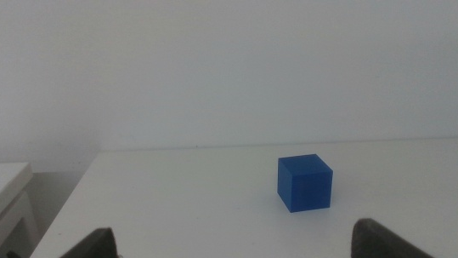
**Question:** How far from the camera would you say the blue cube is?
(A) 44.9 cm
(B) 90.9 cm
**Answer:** (A)

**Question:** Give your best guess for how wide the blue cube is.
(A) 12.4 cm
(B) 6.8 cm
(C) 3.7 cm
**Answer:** (B)

